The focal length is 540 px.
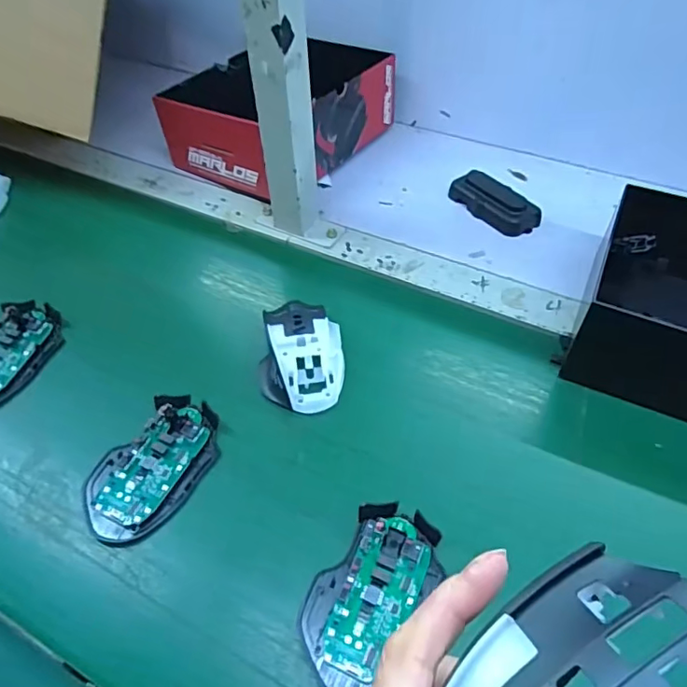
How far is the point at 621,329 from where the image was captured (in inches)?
16.32

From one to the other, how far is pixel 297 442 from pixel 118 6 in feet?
2.328

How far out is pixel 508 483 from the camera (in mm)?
391

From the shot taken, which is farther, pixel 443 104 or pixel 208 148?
pixel 443 104

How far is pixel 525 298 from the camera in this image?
0.521m

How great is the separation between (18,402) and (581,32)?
699mm

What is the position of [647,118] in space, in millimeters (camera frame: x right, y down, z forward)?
(354, -263, 629)

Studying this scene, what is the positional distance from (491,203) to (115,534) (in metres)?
0.488

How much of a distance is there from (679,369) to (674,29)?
1.376 feet

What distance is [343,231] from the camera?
1.930ft

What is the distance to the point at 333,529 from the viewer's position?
1.216 ft

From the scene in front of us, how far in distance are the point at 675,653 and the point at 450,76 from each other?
69.3 cm

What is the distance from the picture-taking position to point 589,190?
0.652 metres

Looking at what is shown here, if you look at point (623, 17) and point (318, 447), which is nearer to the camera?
point (318, 447)

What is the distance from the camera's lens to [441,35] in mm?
664

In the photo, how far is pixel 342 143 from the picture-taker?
64.3 centimetres

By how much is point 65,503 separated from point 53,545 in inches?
1.24

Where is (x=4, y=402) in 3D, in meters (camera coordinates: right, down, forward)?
(-0.283, 0.049, 0.450)

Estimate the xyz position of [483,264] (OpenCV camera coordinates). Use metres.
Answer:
(0.144, -0.081, 0.557)

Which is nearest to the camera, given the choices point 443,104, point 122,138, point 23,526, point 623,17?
point 23,526

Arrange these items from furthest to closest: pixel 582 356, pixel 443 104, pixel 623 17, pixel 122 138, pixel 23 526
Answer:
1. pixel 122 138
2. pixel 443 104
3. pixel 623 17
4. pixel 582 356
5. pixel 23 526

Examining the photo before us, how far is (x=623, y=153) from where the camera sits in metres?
0.651

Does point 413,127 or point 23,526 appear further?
point 413,127
